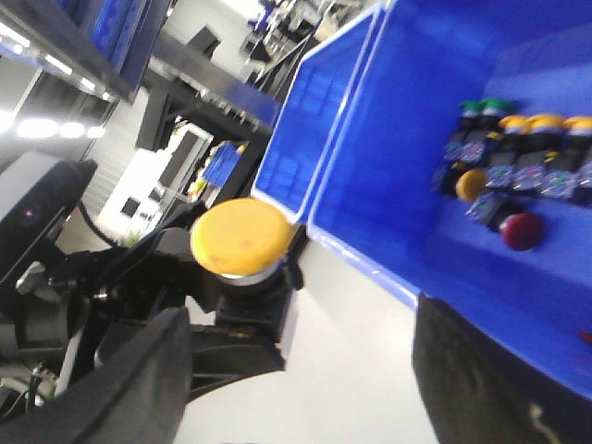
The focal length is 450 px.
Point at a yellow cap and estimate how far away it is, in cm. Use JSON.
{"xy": [243, 235], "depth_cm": 17.2}
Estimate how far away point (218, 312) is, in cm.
19.6
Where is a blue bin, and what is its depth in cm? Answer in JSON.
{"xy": [447, 53], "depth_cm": 57.1}
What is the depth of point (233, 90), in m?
0.989
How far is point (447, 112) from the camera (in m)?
0.581
